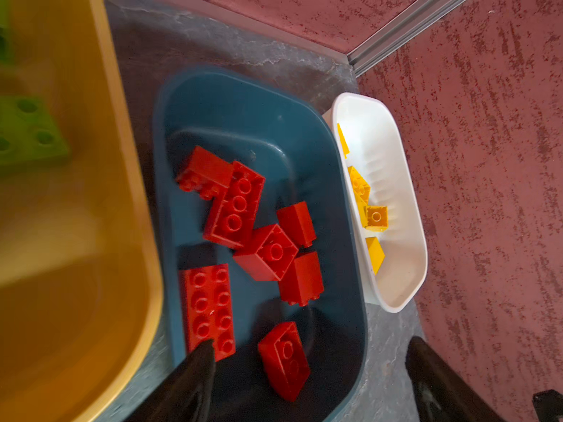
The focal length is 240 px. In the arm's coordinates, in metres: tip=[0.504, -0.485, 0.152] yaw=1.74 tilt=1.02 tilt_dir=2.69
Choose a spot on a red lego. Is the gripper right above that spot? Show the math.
Red lego: pixel (286, 365)
Spot straight below the gripper: (201, 328)
Offset right in the picture ≈ 0.075 m
Offset up in the picture ≈ -0.034 m
Picture right, in the arm's axes = (cos(yaw), sin(yaw)) = (cos(1.74), sin(1.74)) = (-0.168, 0.986)
Picture up, in the arm's axes = (-sin(yaw), cos(yaw)) = (-0.986, -0.168)
Move = offset right × picture right + offset up × picture up = 0.075 × (-0.168, 0.986) + (-0.034) × (-0.986, -0.168) = (0.021, 0.080) m
Goal = tip + move = (0.504, -0.485) + (0.021, 0.080) = (0.525, -0.405) m
Distance to move = √(0.021² + 0.080²) = 0.083 m
Lined up (within 0.02 m)? 0.083 ≥ 0.02, so no
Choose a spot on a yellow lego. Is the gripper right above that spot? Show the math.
Yellow lego: pixel (377, 250)
Spot straight below the gripper: (201, 328)
Offset right in the picture ≈ 0.219 m
Offset up in the picture ≈ 0.072 m
Picture right, in the arm's axes = (cos(yaw), sin(yaw)) = (cos(1.74), sin(1.74)) = (-0.168, 0.986)
Picture up, in the arm's axes = (-sin(yaw), cos(yaw)) = (-0.986, -0.168)
Move = offset right × picture right + offset up × picture up = 0.219 × (-0.168, 0.986) + 0.072 × (-0.986, -0.168) = (-0.108, 0.204) m
Goal = tip + move = (0.504, -0.485) + (-0.108, 0.204) = (0.396, -0.281) m
Distance to move = √((-0.108)² + 0.204²) = 0.231 m
Lined up (within 0.02 m)? 0.231 ≥ 0.02, so no
